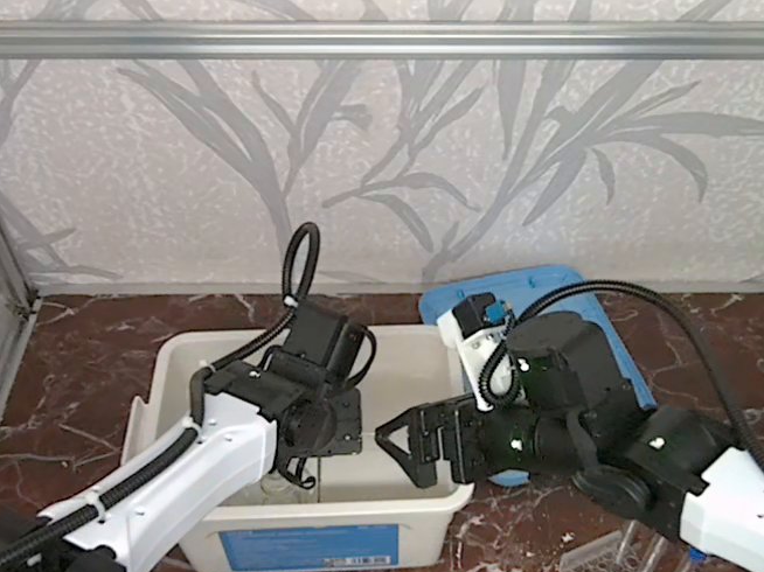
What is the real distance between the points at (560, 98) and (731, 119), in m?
0.221
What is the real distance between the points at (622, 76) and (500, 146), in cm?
17.0
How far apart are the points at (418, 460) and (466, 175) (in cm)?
56.6
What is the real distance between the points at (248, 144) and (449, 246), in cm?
31.8
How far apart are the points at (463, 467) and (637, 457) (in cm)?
16.0
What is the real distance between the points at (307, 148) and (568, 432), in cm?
64.7
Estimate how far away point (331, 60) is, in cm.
101.3
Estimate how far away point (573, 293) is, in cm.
69.4
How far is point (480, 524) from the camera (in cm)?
100.2
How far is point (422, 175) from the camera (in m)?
1.137
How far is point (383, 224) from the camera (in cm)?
120.2
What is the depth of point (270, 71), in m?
1.018
